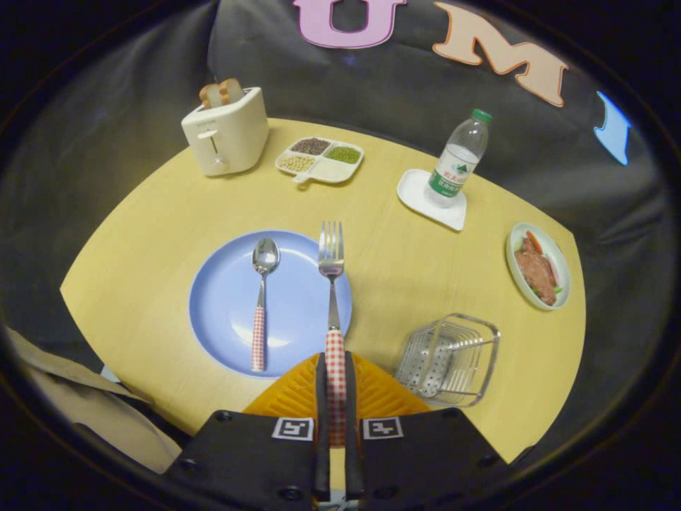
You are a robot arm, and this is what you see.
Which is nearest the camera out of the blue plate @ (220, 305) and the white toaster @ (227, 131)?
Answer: blue plate
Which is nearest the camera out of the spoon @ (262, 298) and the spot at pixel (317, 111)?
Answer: spoon @ (262, 298)
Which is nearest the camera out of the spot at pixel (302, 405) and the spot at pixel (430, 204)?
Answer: spot at pixel (302, 405)
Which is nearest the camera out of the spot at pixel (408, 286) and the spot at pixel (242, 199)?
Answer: spot at pixel (408, 286)
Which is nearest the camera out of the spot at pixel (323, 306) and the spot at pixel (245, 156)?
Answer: spot at pixel (323, 306)
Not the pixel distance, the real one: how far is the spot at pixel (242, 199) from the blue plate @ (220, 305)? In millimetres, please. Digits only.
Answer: 222
